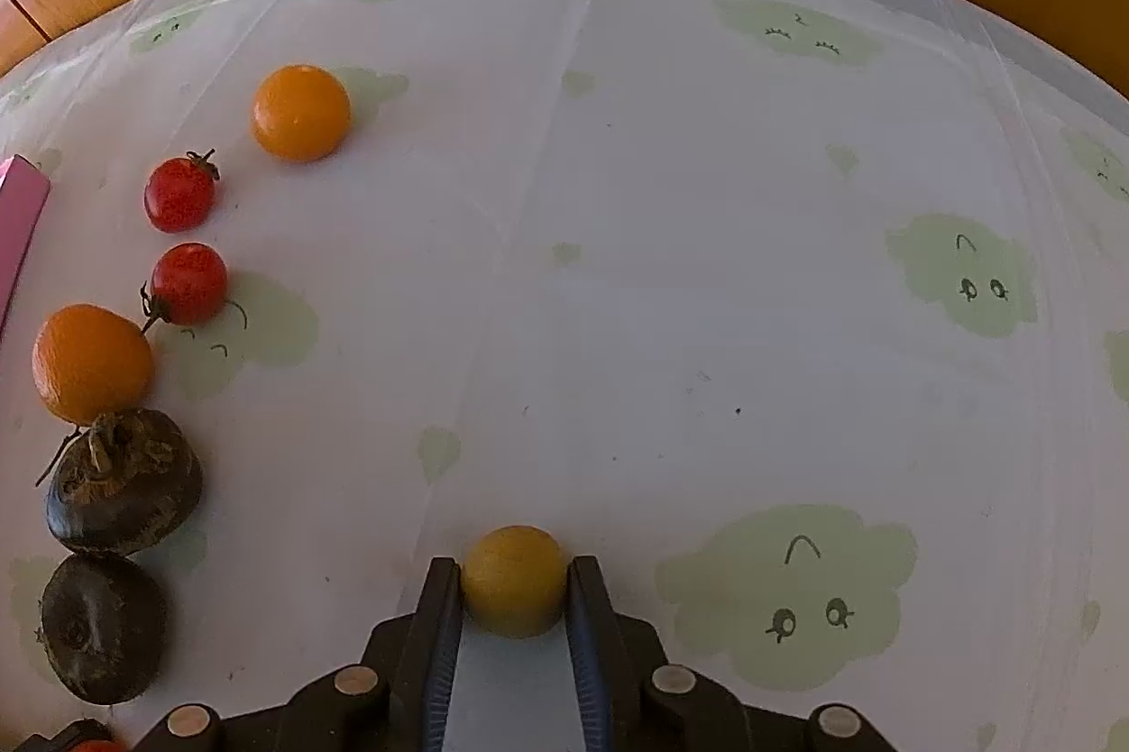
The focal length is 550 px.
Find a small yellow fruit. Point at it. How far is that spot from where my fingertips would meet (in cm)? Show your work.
Where the fingertips would meet: pixel (517, 580), depth ≈ 12.9 cm
Small yellow fruit: pixel (513, 580), depth ≈ 10.8 cm
Ahead = object depth − fingertip depth = 10.8 − 12.9 = -2.1 cm
Right of the fingertips ≈ -0.1 cm
Down from the fingertips ≈ -0.6 cm
Straight-line distance = √(ahead² + right² + down²) = √((-2.1)² + (-0.1)² + (-0.6)²) = 2.2 cm
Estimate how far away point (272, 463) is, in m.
0.14
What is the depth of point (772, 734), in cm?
6.9
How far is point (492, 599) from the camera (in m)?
0.11
